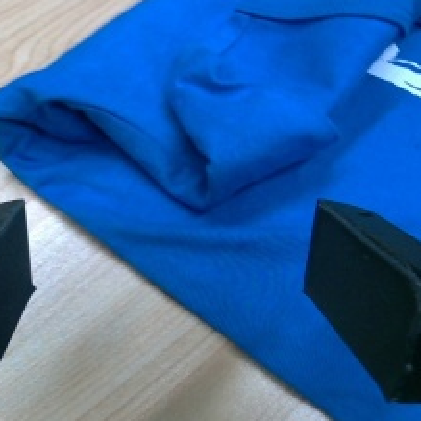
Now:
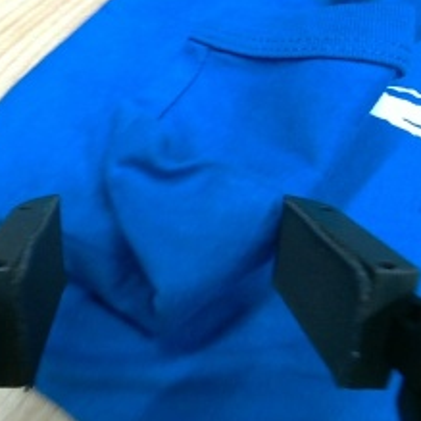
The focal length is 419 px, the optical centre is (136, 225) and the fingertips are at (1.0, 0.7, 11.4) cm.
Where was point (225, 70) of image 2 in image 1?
[264, 30]
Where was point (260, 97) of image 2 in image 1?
[291, 47]
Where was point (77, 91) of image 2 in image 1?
[148, 36]
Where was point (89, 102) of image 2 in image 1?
[157, 45]
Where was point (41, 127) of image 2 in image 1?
[121, 55]
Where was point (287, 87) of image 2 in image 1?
[312, 38]
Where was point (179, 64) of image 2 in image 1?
[227, 27]
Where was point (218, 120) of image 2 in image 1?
[256, 63]
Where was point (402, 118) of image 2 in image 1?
[404, 81]
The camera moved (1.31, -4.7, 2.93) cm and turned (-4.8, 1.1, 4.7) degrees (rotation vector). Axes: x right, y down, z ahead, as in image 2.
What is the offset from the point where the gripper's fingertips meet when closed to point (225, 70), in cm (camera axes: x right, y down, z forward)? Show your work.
Match in image 1: (264, 30)
Lens distortion: small
With the camera's turn undone = (264, 30) rotated by (4.8, -1.1, -4.7) degrees = (242, -23)
Parallax in y = -23 - 70 = -93 px
Pixels from centre = -23 - 225 = -248 px
Depth = (focal length * move down - pixels from centre * move ahead) / parallax = (419 * (-4.7) - (-248) * 2.93) / (-93) = (-1969.3 - (-726.64)) / (-93) = -1242.66 / (-93) = 13.4 cm
Right of the camera = (x - centre x) * depth / focal length = (225 - 136) * 13.4 / 419 = 2.8 cm
Down from the camera = (y - centre y) * depth / focal length = (70 - 225) * 13.4 / 419 = -5.0 cm
From the fingertips = (right, down, depth) - fingertips = (2.8, -5.0, 13.4) - (1.0, 0.7, 11.4) = (1.8, -5.7, 2.0) cm
Would closing now pinch that exact spot? no
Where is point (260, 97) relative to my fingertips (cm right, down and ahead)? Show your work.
Match in image 1: (291, 47)
Lens distortion: small
With the camera's turn undone = (291, 47) rotated by (4.8, -1.1, -4.7) degrees = (271, -7)
Parallax in y = -7 - 97 = -104 px
Pixels from centre = -7 - 225 = -232 px
Depth = (focal length * move down - pixels from centre * move ahead) / parallax = (419 * (-4.7) - (-232) * 2.93) / (-104) = (-1969.3 - (-679.76)) / (-104) = -1289.54 / (-104) = 12.4 cm
Right of the camera = (x - centre x) * depth / focal length = (260 - 136) * 12.4 / 419 = 3.7 cm
Down from the camera = (y - centre y) * depth / focal length = (97 - 225) * 12.4 / 419 = -3.8 cm
From the fingertips = (right, down, depth) - fingertips = (3.7, -3.8, 12.4) - (1.0, 0.7, 11.4) = (2.7, -4.5, 1.0) cm
Would closing now pinch that exact spot? no
